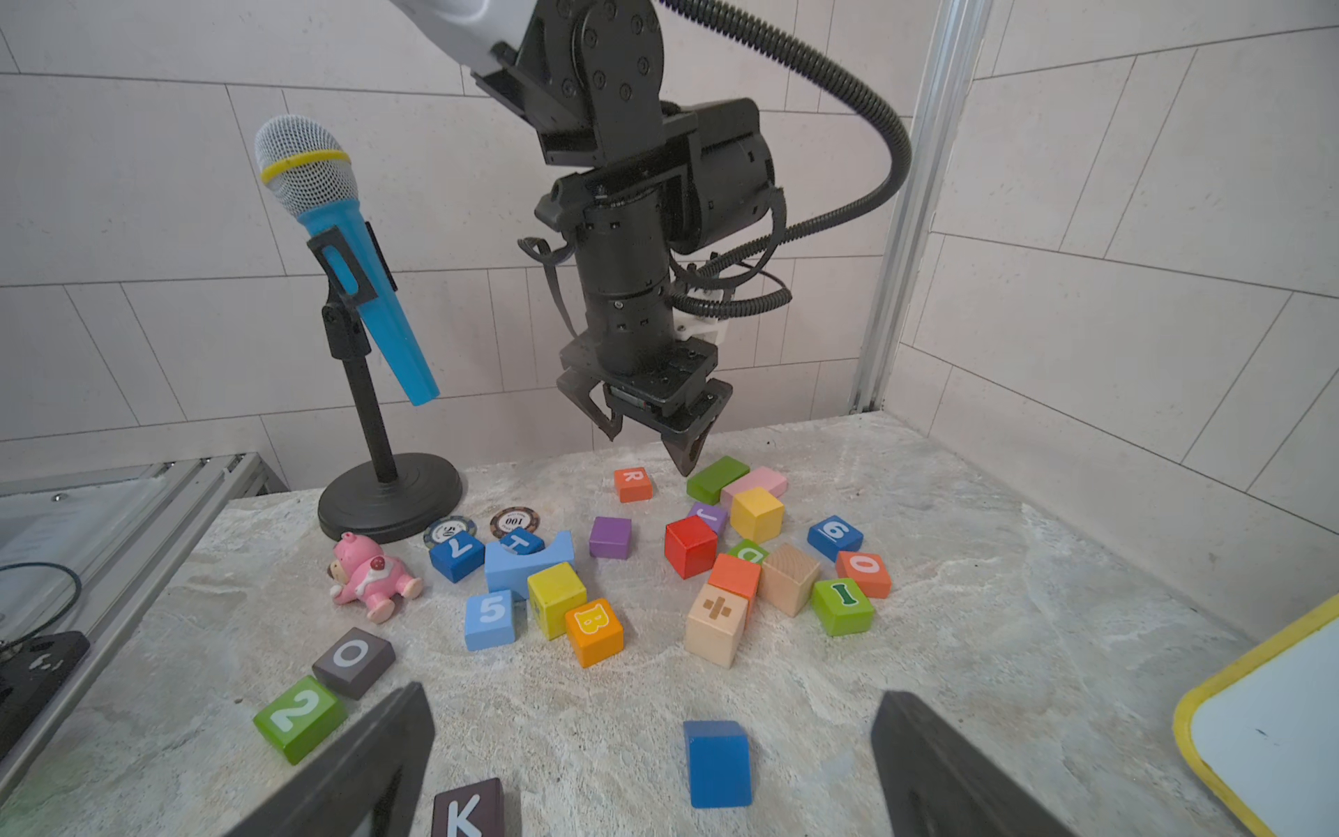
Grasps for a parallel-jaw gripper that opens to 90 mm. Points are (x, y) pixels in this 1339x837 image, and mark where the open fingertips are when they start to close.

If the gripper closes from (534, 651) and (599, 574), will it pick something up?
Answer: Yes

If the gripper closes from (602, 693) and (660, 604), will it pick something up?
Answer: No

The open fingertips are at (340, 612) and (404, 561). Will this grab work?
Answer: Yes

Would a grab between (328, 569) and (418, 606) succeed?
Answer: Yes

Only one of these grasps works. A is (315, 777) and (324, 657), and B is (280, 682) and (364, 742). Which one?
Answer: B

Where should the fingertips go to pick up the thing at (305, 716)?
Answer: [[275, 690], [347, 755]]

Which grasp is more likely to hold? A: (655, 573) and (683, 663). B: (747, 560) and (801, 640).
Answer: B

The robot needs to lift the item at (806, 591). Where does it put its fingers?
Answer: [[672, 603], [779, 633]]

